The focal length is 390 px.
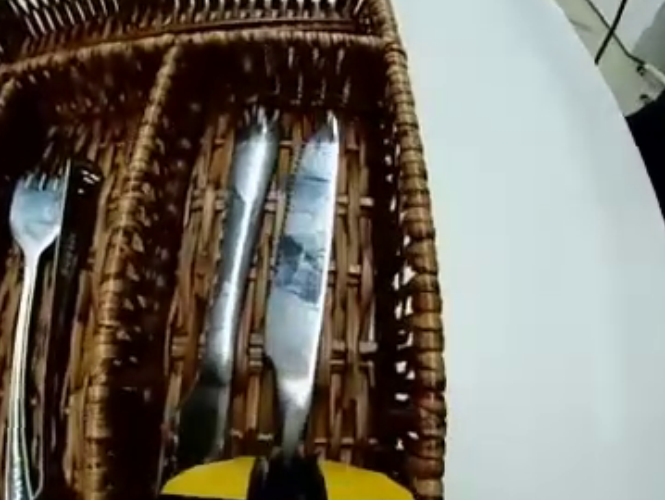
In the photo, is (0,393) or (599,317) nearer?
(0,393)

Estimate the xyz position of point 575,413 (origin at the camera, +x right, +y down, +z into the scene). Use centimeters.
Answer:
(10.8, 6.8, 13.6)

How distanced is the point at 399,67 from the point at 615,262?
0.489ft

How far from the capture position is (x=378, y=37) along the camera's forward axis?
5.30 inches

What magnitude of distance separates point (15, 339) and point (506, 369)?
19.6 cm

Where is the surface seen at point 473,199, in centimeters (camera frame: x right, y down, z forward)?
(6.4, -2.3, 16.9)

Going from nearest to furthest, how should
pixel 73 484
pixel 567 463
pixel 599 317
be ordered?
pixel 73 484, pixel 567 463, pixel 599 317

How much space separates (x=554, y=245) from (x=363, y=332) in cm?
10.5

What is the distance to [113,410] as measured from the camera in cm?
8.6

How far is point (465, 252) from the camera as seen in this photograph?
0.16 meters

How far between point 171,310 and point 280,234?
0.161 ft

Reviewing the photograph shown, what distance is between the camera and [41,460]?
99 mm

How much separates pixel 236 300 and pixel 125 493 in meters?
0.08

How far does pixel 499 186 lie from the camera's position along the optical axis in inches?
6.83

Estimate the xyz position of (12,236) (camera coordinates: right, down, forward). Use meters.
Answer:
(-0.140, -0.009, 0.130)

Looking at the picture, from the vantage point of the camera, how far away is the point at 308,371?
12.4 cm

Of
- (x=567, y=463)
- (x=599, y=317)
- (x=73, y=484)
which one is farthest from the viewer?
(x=599, y=317)

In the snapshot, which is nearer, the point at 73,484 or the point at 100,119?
the point at 73,484

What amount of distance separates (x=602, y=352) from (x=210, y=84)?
0.21m

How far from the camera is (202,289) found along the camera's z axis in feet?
0.45

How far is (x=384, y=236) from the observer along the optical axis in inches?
5.74

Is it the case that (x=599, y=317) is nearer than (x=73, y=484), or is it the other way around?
(x=73, y=484)

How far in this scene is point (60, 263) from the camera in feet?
0.42
